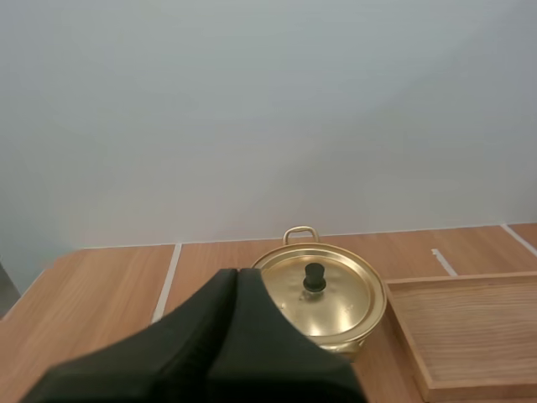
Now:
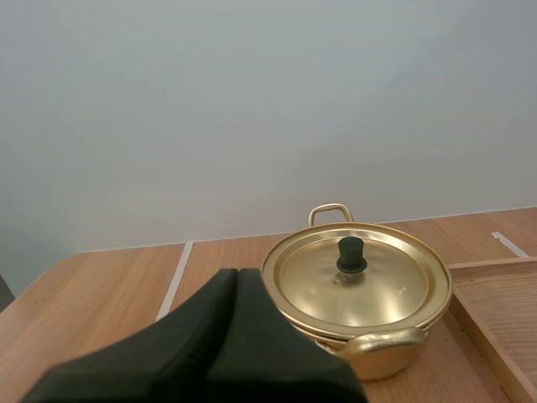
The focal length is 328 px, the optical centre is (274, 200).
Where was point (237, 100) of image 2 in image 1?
[227, 128]
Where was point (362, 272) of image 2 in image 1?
[322, 291]
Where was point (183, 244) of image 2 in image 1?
[173, 245]
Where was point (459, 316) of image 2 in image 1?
[393, 322]
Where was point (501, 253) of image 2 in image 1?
[435, 269]
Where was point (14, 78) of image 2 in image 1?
[24, 97]
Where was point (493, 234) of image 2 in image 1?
[432, 250]
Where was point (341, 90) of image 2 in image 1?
[317, 126]
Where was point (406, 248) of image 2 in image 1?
[358, 269]
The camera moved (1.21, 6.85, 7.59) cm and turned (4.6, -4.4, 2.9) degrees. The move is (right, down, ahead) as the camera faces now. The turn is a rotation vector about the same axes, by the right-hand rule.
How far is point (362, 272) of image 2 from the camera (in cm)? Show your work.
Match in image 1: (322, 291)
Lens distortion: small
Without the rotation = (322, 291) rotated by (-4.6, 4.4, -2.9) degrees = (355, 318)
Shift in y = 318 - 272 = 46 px
Pixels from centre = 318 - 200 = 118 px
Depth = (focal length * move down - pixels from centre * move ahead) / shift = (328 * 6.85 - 118 * 7.59) / 46 = (2246.8 - 895.62) / 46 = 1351.18 / 46 = 29.4 cm
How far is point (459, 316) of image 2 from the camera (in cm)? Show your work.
Match in image 1: (393, 322)
Lens distortion: small
Without the rotation = (393, 322) rotated by (-4.6, 4.4, -2.9) degrees = (434, 350)
Shift in y = 350 - 316 = 34 px
Pixels from centre = 350 - 200 = 150 px
Depth = (focal length * move down - pixels from centre * move ahead) / shift = (328 * 6.85 - 150 * 7.59) / 34 = (2246.8 - 1138.5) / 34 = 1108.3 / 34 = 32.6 cm
